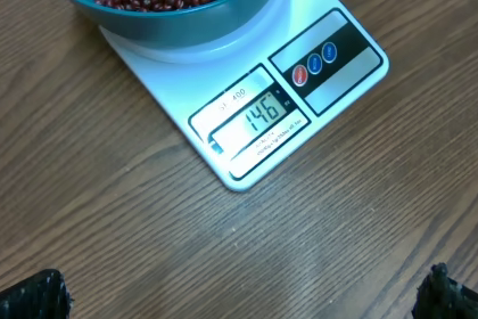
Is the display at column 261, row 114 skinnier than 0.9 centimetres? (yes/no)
No
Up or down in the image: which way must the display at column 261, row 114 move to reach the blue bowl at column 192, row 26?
Up
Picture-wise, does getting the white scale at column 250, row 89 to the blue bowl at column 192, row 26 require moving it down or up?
Up
